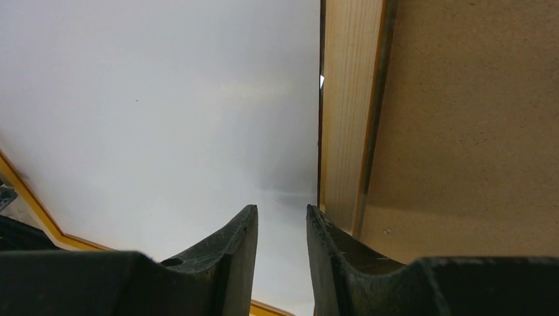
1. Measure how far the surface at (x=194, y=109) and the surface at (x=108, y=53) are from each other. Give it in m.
Close to 0.057 metres.
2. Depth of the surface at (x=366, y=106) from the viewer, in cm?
Estimated at 11.1 centimetres.
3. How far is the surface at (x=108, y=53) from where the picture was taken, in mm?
I'd say 157 millimetres.
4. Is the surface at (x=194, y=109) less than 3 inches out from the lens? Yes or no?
no
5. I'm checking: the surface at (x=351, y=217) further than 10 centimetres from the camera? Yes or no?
yes
